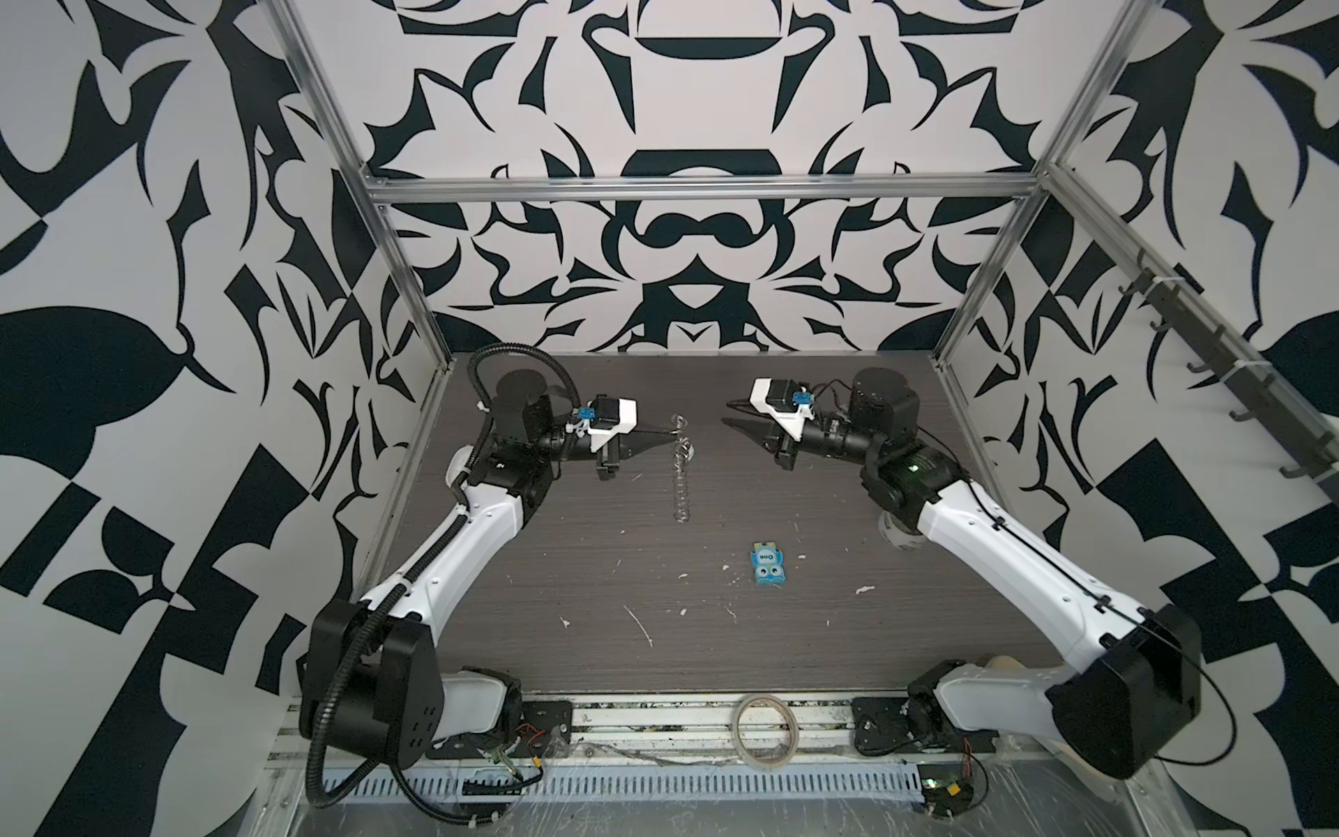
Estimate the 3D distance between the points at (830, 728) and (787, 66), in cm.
99.3
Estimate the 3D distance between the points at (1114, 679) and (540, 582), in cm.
75.1
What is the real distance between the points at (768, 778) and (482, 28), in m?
1.134
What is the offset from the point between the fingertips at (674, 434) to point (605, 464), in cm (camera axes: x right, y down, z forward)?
-8.3, 3.3, -5.1
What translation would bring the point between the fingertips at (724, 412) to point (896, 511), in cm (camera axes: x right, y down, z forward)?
17.0, 10.5, -13.3
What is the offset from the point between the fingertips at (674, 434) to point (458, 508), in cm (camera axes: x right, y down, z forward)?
-22.4, 6.9, -14.2
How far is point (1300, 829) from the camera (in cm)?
57.4
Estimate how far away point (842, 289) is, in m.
1.143
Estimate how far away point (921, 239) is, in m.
1.054
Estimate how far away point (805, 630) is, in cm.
85.0
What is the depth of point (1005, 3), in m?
0.757
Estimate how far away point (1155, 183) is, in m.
0.740
